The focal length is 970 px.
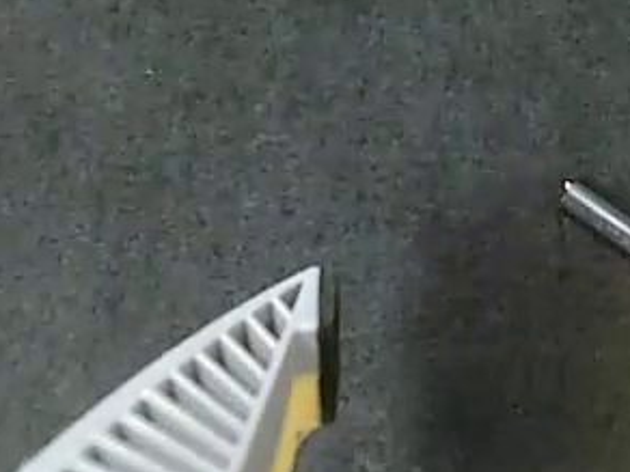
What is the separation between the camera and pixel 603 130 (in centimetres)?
13.2

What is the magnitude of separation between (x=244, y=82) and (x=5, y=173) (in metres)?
0.04

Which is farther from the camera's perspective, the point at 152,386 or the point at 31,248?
the point at 31,248

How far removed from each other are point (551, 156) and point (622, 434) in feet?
0.13

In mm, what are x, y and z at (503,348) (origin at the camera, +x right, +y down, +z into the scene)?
(26, 15, 134)

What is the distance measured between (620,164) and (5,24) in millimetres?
95

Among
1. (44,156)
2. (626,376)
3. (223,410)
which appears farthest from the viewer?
(44,156)

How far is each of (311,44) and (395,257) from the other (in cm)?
3.4

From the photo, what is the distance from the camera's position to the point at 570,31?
134 millimetres

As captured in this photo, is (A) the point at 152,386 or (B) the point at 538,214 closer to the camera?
(A) the point at 152,386

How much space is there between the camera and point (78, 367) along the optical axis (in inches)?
5.79

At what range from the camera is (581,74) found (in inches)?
5.25

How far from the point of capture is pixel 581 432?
131mm

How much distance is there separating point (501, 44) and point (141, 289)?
6.3cm

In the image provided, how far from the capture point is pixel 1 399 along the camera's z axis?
5.88 inches

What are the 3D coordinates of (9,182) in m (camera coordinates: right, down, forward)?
(-0.046, -0.008, 0.151)

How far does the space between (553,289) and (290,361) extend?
4.2cm

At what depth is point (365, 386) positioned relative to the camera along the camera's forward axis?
13.8cm

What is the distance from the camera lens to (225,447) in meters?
0.10

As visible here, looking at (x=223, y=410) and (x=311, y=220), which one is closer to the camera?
(x=223, y=410)

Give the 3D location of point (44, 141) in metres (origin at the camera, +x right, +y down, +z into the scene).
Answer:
(-0.041, -0.014, 0.150)

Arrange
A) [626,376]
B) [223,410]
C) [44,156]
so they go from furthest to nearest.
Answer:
[44,156]
[626,376]
[223,410]

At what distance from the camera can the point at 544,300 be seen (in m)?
0.13
